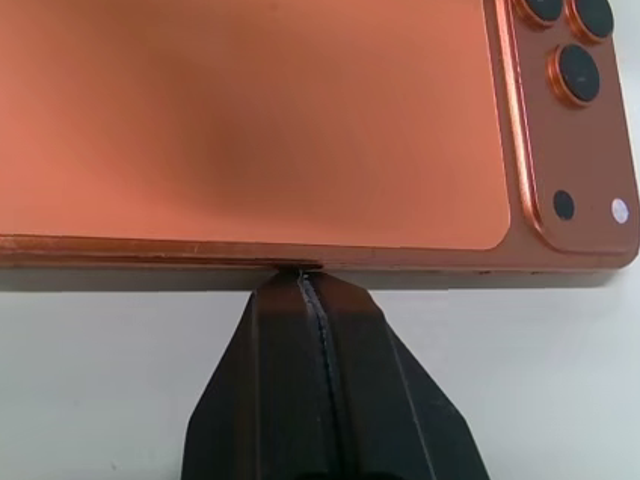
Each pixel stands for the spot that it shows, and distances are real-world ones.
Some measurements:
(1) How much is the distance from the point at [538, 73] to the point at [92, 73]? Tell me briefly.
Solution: About 95 mm apart.
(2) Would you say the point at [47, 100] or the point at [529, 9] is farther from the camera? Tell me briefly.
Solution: the point at [529, 9]
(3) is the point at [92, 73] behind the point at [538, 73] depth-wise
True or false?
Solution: false
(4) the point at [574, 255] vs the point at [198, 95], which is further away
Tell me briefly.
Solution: Looks like the point at [574, 255].
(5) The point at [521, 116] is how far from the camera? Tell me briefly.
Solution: Looks like 128 mm.
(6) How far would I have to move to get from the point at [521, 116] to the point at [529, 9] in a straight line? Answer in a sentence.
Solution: I get 24 mm.
